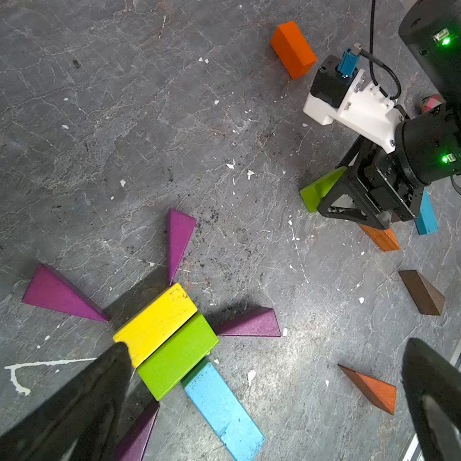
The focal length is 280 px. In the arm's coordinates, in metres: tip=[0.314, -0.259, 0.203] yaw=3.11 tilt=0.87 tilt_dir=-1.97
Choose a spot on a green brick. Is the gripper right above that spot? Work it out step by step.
Green brick: pixel (176, 354)
Going straight down, the gripper lands at: (193, 327)
Gap right in the picture ≈ -0.012 m
Gap up in the picture ≈ -0.018 m
Picture right, in the arm's axes = (cos(yaw), sin(yaw)) = (cos(3.11), sin(3.11)) = (-1.000, 0.032)
Picture up, in the arm's axes = (-sin(yaw), cos(yaw)) = (-0.032, -1.000)
Move = gap right * picture right + gap up * picture up = -0.012 * (-1.000, 0.032) + (-0.018) * (-0.032, -1.000) = (0.013, 0.018) m
Target = tip + move = (0.314, -0.259) + (0.013, 0.018) = (0.327, -0.241) m
Length of the move = sqrt(0.013^2 + 0.018^2) = 0.022 m
Lined up (within 0.02 m)? 0.022 >= 0.02, so no
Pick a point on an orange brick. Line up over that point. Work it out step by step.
Orange brick: pixel (292, 49)
Going straight down, the gripper lands at: (193, 327)
Gap right in the picture ≈ 0.099 m
Gap up in the picture ≈ 0.308 m
Picture right, in the arm's axes = (cos(yaw), sin(yaw)) = (cos(3.11), sin(3.11)) = (-1.000, 0.032)
Picture up, in the arm's axes = (-sin(yaw), cos(yaw)) = (-0.032, -1.000)
Move = gap right * picture right + gap up * picture up = 0.099 * (-1.000, 0.032) + 0.308 * (-0.032, -1.000) = (-0.109, -0.305) m
Target = tip + move = (0.314, -0.259) + (-0.109, -0.305) = (0.205, -0.564) m
Length of the move = sqrt((-0.109)^2 + (-0.305)^2) = 0.324 m
Lined up to begin with (within 0.02 m)? 0.324 >= 0.02, so no
